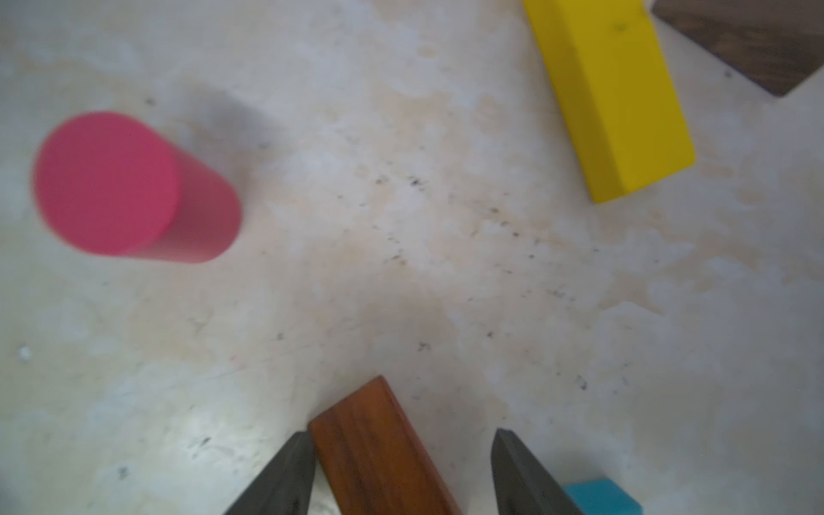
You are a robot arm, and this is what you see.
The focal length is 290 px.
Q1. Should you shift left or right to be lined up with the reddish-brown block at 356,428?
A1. Left, no doubt.

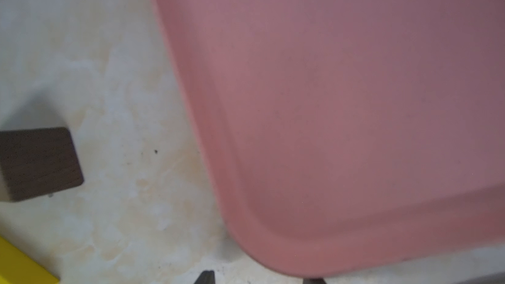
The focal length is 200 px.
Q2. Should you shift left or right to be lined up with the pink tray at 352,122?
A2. Right, no doubt.

